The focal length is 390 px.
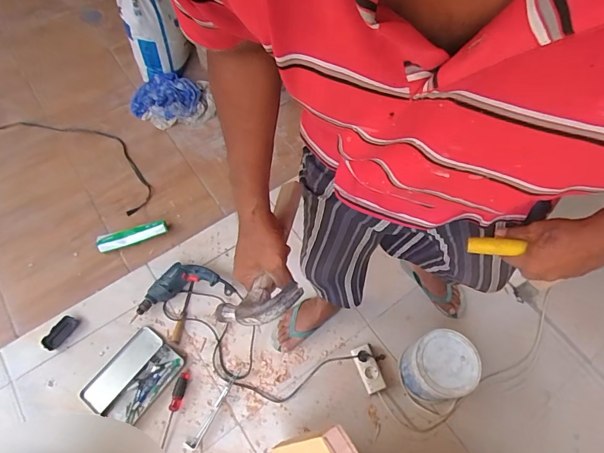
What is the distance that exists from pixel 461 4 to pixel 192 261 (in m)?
1.263

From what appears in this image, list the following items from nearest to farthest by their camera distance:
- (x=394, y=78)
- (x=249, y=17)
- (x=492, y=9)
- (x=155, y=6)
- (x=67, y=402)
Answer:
(x=492, y=9) → (x=394, y=78) → (x=249, y=17) → (x=67, y=402) → (x=155, y=6)

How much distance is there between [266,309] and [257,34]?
31.7 cm

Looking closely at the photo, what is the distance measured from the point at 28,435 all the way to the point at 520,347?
1.509 meters

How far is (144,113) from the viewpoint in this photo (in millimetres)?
1700

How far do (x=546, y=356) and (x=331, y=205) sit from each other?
1.028 meters

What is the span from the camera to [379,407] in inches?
45.41

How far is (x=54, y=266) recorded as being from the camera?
1.390 meters

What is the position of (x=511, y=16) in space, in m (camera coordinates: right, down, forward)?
(0.101, -0.101, 0.186)

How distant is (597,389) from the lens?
1199 millimetres

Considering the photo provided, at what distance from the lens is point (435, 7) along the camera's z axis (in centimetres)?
21.7

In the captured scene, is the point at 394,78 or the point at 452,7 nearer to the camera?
the point at 452,7

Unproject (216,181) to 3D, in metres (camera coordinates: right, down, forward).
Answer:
(-0.344, -0.182, 1.551)

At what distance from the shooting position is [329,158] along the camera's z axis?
0.612 m

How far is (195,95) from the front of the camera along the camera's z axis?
1718 mm

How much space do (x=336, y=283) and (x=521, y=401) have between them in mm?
812

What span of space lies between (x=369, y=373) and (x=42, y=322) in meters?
1.075

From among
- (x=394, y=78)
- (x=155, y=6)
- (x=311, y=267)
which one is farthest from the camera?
(x=155, y=6)

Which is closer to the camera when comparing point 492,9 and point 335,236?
point 492,9

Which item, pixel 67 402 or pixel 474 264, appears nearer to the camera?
pixel 474 264

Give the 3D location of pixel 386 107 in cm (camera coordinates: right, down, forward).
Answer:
(6.6, -9.3, 30.3)

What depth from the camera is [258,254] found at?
520 mm

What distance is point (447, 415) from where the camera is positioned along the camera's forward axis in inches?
45.58
